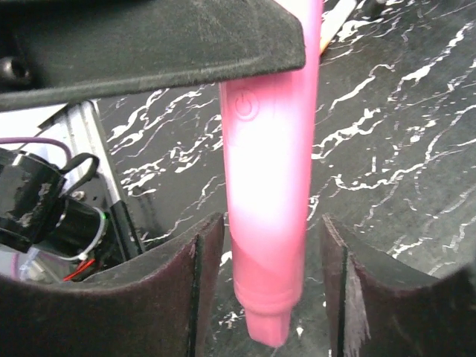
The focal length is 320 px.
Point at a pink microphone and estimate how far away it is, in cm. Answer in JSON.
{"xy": [267, 102], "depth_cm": 10.0}
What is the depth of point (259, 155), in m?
0.108
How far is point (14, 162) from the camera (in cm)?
28.0
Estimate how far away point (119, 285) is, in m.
0.068
